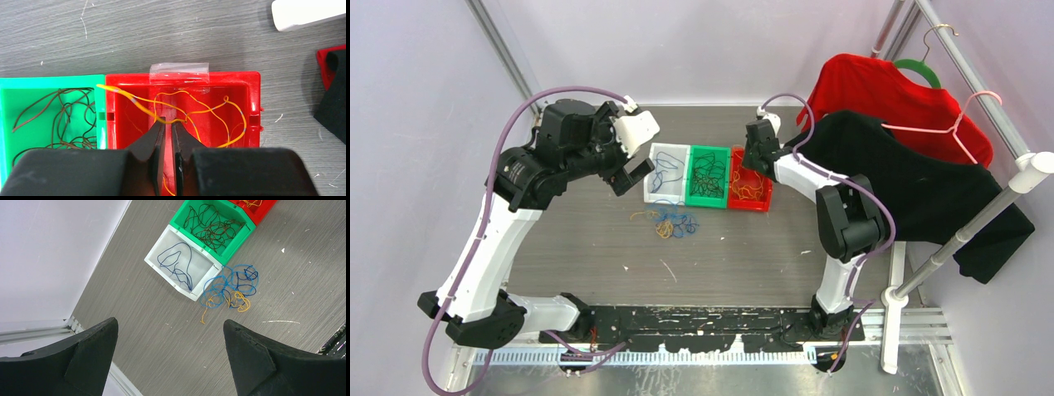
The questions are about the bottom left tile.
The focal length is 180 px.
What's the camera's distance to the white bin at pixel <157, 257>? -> It's roughly 49.9 cm from the lens.
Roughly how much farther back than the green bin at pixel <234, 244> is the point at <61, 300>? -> Approximately 23.1 cm.
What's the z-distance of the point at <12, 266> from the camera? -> The point at <12, 266> sits about 48.9 cm away.
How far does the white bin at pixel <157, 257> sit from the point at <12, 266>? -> That's roughly 40.6 cm.
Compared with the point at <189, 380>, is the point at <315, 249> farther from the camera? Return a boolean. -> false
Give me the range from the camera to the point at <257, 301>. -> 45.0 cm, roughly.
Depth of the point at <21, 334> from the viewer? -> 60.2 cm or so.
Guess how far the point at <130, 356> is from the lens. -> 60.4 cm from the camera.
